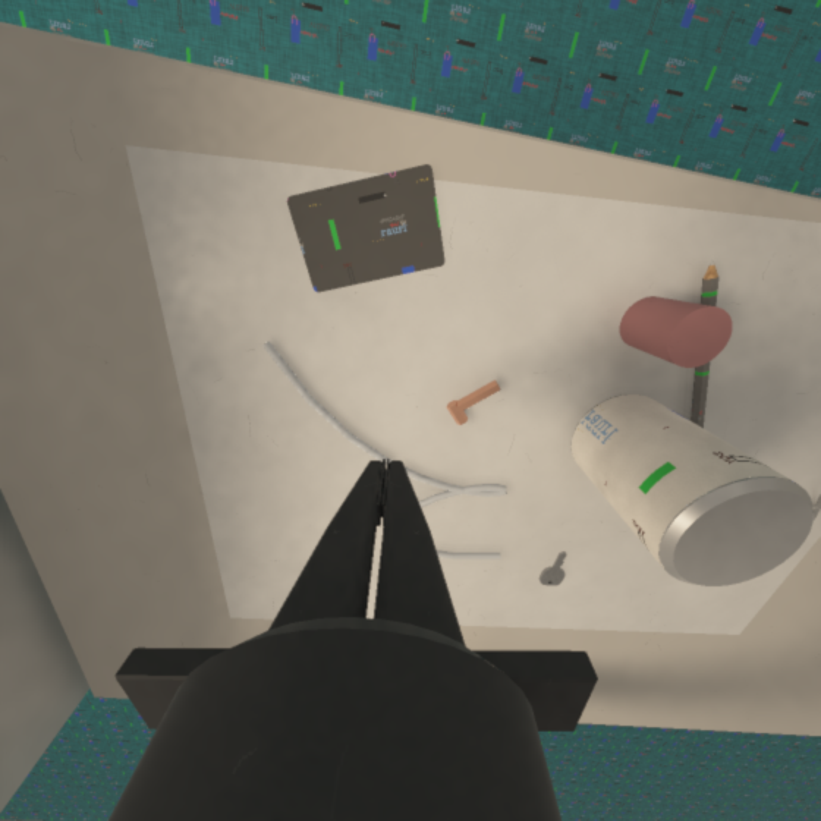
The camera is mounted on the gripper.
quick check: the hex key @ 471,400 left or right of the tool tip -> right
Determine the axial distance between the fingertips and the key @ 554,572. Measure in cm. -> 10.4 cm
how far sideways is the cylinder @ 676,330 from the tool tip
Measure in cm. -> right: 15.9 cm
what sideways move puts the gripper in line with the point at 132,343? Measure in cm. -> left: 17.9 cm
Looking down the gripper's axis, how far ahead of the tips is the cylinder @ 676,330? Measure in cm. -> 6.2 cm
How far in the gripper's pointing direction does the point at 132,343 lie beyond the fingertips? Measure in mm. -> 101 mm
